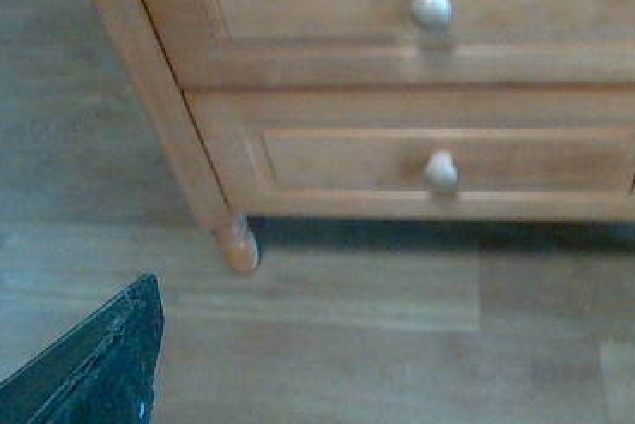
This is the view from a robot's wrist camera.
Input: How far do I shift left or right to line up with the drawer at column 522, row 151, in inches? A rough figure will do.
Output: 4 inches right
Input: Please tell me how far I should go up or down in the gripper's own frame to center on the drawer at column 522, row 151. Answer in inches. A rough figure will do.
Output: 8 inches down
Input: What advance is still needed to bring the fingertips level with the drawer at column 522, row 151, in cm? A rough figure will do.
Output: Roughly 36 centimetres
